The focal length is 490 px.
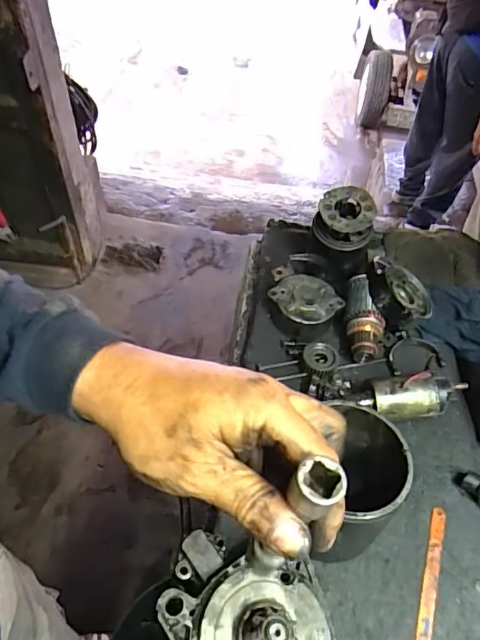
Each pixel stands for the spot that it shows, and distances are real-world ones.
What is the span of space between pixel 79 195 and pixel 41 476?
856 millimetres

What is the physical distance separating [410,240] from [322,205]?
0.189m

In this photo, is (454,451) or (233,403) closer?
(233,403)

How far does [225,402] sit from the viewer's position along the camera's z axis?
0.241 meters

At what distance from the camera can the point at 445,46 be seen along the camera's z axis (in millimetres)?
1928

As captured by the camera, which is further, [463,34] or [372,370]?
[463,34]

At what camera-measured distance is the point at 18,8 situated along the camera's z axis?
1.082 m

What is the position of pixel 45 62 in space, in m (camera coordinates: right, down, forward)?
(-0.489, -0.648, 1.245)

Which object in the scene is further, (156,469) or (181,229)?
(181,229)

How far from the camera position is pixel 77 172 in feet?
4.997

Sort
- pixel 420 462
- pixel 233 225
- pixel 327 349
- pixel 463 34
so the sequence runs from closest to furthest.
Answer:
pixel 420 462 → pixel 327 349 → pixel 463 34 → pixel 233 225

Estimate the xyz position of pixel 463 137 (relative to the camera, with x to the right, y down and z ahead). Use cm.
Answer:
(91.3, -74.3, 201.7)

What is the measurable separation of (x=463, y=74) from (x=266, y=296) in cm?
177.9

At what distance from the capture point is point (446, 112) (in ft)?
6.899

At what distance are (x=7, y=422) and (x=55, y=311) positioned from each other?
128.5 cm

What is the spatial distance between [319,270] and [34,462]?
1038mm

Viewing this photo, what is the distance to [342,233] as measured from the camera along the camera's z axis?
616 mm

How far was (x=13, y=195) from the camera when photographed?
1.498 metres

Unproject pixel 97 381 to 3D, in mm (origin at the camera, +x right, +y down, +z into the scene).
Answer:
(-73, 32, 252)

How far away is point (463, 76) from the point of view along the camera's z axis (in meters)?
1.911

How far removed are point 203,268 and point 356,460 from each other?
1358 mm

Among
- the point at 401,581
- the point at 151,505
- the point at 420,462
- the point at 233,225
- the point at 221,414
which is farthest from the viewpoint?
the point at 233,225

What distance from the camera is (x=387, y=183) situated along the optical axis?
266.4cm
